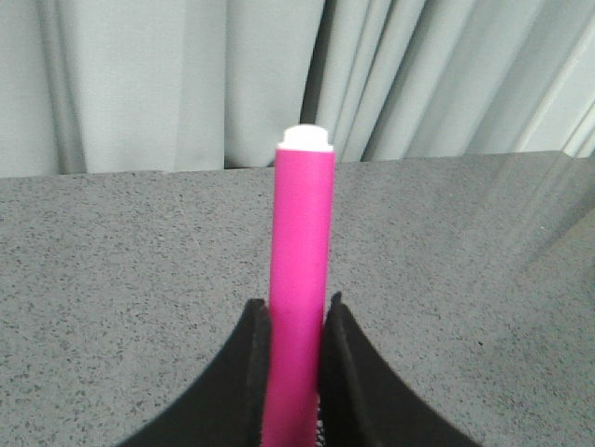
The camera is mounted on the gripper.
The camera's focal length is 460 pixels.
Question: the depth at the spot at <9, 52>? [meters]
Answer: 0.309 m

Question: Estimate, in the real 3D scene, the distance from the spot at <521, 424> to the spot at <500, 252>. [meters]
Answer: 0.198 m

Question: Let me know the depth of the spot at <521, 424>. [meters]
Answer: 0.315 m

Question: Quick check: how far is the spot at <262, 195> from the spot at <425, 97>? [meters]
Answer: 0.250 m

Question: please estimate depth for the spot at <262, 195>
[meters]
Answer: 0.433 m

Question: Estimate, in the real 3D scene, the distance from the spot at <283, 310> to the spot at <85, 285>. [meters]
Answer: 0.243 m

